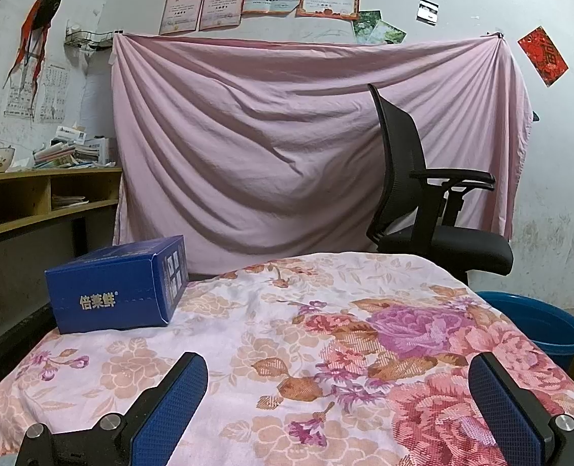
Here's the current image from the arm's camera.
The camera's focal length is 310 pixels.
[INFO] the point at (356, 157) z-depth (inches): 48.4
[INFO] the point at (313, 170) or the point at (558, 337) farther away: point at (313, 170)
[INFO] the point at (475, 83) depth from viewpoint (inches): 46.4
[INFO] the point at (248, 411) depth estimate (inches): 7.6
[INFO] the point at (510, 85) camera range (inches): 43.1
